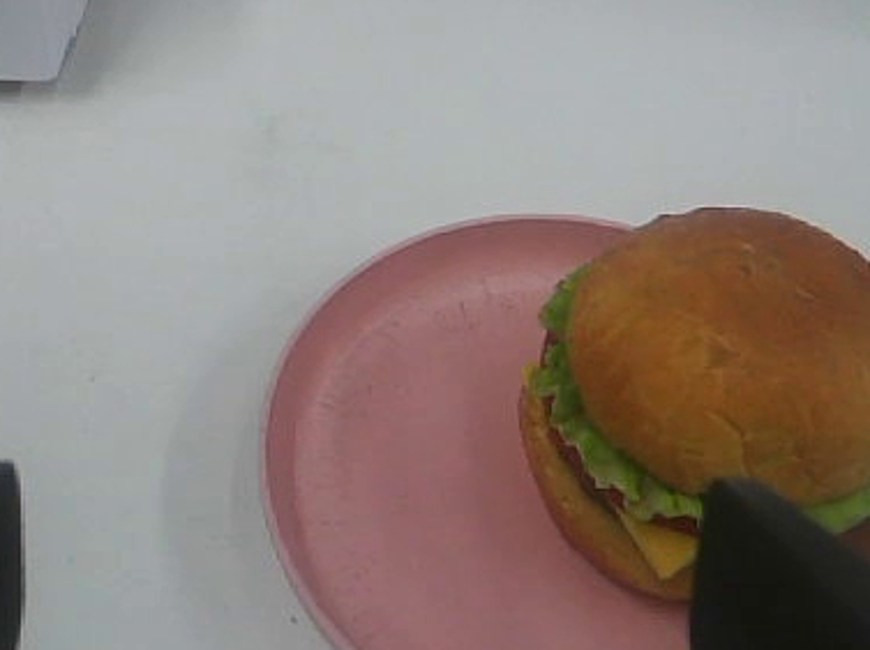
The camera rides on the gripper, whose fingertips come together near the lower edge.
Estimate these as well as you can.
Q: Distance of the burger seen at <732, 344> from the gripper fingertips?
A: Around 0.197 meters, I'd say.
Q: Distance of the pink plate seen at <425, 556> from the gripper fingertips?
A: Around 0.258 meters, I'd say.
